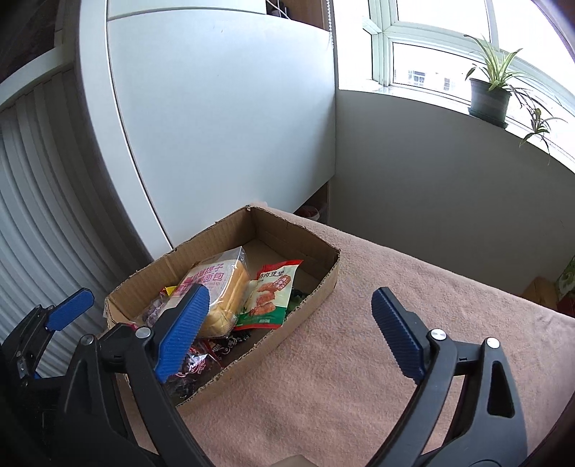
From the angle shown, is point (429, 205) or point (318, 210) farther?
point (318, 210)

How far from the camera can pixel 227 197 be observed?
15.97 inches

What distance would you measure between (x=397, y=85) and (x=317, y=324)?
4.642ft

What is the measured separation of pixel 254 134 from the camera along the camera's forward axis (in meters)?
0.41

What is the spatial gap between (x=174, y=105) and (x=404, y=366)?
1.174 ft

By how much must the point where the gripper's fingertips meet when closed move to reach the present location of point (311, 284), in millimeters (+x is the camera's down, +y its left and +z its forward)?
(38, -29, 150)

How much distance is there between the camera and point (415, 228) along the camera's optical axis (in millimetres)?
705

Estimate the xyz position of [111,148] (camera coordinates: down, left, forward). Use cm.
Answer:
(-9.5, 21.4, 19.1)

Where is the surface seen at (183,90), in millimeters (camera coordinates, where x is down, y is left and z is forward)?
(-197, 151, 249)

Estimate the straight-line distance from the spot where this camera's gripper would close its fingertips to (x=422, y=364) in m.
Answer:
0.09

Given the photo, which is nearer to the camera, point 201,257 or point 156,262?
point 156,262

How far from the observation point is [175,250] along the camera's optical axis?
264 millimetres

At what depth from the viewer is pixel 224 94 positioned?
31.2cm

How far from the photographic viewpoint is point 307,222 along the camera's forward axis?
381 millimetres

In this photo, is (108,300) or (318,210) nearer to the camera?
(108,300)

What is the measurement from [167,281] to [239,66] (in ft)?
1.21

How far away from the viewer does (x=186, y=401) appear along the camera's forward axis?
0.12 m

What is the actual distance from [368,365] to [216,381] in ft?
0.51

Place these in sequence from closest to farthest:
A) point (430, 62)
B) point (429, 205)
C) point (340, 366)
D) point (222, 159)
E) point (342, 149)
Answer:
1. point (340, 366)
2. point (222, 159)
3. point (429, 205)
4. point (342, 149)
5. point (430, 62)

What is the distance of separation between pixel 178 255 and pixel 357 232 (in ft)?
2.44

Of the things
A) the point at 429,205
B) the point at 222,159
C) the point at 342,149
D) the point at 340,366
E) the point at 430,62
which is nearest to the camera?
the point at 340,366

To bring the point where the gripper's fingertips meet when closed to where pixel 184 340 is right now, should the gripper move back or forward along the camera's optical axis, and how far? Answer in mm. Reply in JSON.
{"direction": "back", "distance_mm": 49}

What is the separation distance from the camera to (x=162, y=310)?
0.684 feet

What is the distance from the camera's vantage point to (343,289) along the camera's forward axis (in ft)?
0.90

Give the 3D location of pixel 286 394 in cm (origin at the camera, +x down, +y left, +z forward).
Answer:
(16.6, 0.1, 17.3)

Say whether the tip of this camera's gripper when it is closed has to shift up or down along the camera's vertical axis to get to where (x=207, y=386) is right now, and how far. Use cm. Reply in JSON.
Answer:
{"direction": "down", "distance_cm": 9.1}

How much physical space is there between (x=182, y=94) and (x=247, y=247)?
0.841 ft
